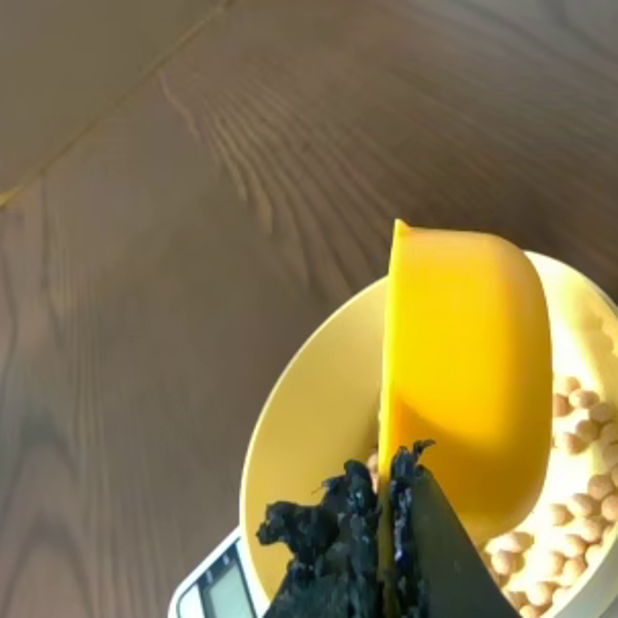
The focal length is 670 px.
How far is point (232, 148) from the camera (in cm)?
56.6
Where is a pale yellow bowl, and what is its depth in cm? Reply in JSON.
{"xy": [316, 426], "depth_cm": 22.1}
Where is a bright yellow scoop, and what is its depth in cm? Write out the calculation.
Location: (465, 355)
Endpoints: (384, 379), (550, 389)
Apparent size = √((550 - 384)² + (389 - 379)²) = 166 px
True size ≈ 3.3 cm
Depth = focal length · true size / apparent size = 670 · 3.3 / 166 = 13.3 cm
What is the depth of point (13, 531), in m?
0.401
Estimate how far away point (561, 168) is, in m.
0.331
